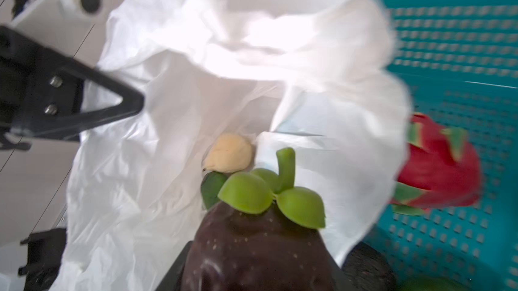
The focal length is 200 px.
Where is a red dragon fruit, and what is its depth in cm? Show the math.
Position in the image: (439, 178)
Opposite edges: (433, 208), (452, 127)
Span in the image = √((452 − 433)² + (208 − 127)²) = 83 px
Real span ≈ 7.4 cm
Depth = focal length × real span ÷ span in the image = 200 × 7.4 ÷ 83 = 17.8 cm
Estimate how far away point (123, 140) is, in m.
0.186
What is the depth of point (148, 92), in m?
0.179
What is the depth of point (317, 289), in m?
0.062
